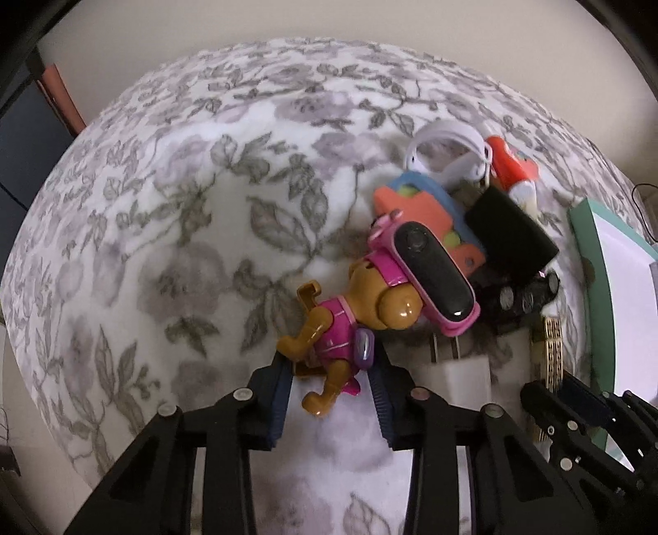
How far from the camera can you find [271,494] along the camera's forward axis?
99 mm

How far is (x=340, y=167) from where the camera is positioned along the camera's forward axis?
0.552 ft

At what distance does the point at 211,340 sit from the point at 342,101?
0.233 m

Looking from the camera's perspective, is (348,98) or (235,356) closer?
(235,356)

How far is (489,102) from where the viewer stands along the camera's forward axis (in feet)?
0.705

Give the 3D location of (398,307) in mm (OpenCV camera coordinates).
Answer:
(27, 10, 95)

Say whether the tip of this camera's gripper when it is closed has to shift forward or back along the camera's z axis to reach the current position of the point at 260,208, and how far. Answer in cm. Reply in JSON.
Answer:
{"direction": "forward", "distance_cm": 2.7}

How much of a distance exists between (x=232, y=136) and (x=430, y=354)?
0.746 ft

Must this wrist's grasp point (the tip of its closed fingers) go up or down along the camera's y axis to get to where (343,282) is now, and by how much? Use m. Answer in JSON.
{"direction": "up", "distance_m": 0.035}

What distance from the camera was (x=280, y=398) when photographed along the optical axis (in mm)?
82

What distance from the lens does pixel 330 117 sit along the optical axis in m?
0.191

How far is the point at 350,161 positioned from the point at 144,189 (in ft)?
0.606

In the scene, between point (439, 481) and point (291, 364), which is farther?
point (291, 364)

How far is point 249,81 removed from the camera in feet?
0.768

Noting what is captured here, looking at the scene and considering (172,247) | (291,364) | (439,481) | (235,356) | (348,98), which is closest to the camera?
(439,481)

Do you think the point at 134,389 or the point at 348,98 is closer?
the point at 134,389

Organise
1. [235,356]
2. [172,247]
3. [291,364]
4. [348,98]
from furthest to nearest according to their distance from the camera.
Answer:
[348,98] → [172,247] → [235,356] → [291,364]

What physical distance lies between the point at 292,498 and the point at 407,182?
0.190 meters

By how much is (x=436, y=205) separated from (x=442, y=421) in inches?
4.29

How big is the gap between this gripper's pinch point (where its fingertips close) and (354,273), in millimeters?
45

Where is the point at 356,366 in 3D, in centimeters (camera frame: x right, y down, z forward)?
(1.2, 3.4, 10.0)

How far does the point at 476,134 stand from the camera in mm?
118

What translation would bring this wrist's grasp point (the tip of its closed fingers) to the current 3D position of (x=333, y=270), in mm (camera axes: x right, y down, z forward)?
(3, -42, 11)

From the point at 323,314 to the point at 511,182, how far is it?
0.140 m

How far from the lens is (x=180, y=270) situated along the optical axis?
5.70 inches

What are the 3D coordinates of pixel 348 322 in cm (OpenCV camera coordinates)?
(0.9, 1.6, 10.4)

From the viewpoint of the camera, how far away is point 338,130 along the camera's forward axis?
7.25 inches
